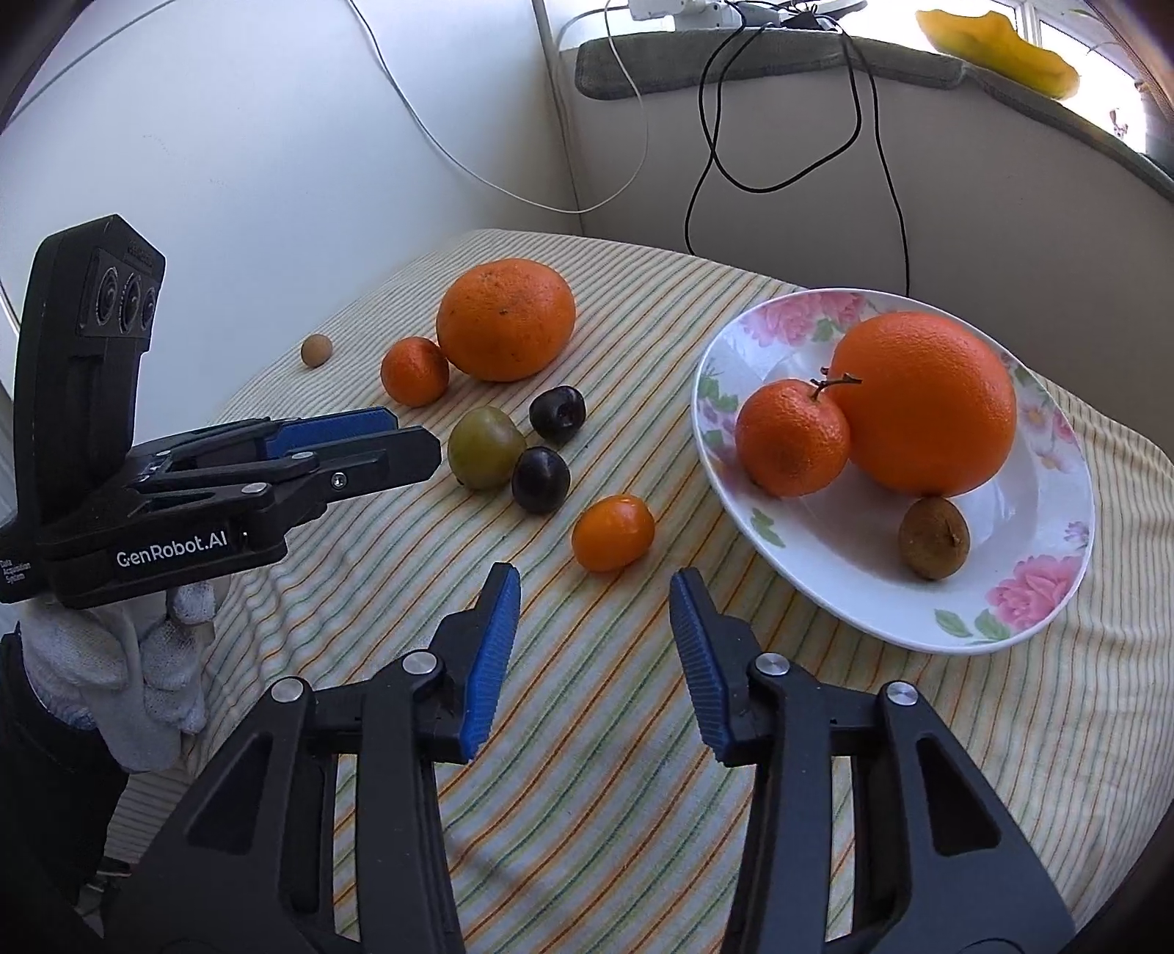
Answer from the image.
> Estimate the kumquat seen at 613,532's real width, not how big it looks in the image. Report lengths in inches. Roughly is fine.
roughly 1in
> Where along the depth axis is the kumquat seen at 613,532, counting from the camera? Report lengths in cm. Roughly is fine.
It's roughly 14cm from the lens.
